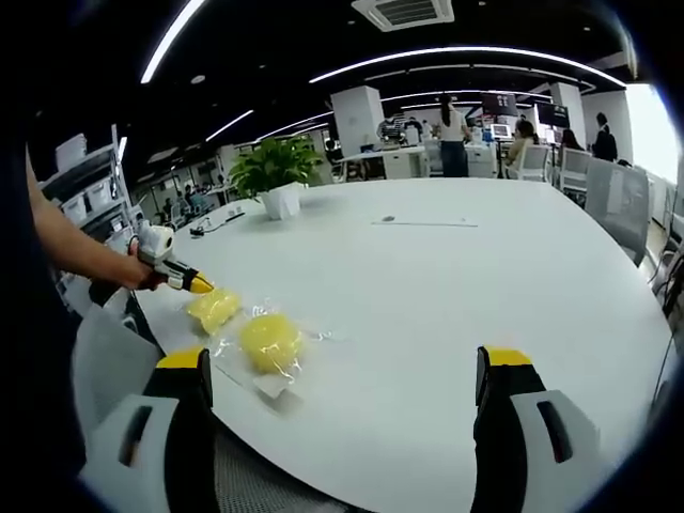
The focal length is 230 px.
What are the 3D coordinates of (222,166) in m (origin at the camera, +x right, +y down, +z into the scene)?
(-3.484, -2.484, 5.497)

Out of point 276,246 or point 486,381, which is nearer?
point 486,381

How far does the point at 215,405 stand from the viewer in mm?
202

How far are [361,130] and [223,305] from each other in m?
5.660

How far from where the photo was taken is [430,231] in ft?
1.668

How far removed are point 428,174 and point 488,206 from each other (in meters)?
2.688

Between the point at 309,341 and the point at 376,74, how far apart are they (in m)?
5.618

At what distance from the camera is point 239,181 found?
0.785 metres

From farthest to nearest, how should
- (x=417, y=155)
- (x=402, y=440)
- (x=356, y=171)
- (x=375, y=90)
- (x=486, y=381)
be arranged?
(x=375, y=90), (x=356, y=171), (x=417, y=155), (x=402, y=440), (x=486, y=381)

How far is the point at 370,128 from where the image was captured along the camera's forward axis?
4.932 m

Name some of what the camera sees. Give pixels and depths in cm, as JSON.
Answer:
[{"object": "white pot", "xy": [281, 203], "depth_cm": 83.2}, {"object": "flat block", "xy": [212, 309], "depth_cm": 33.1}]

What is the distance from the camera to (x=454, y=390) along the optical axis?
0.179m

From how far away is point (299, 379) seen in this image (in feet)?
0.772

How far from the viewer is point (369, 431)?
6.46 inches

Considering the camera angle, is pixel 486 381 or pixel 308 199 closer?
pixel 486 381

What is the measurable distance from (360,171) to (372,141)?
1.621m

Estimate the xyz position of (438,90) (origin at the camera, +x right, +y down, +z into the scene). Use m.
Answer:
(2.640, -4.501, 4.651)

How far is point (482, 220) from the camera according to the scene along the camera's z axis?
0.505 metres
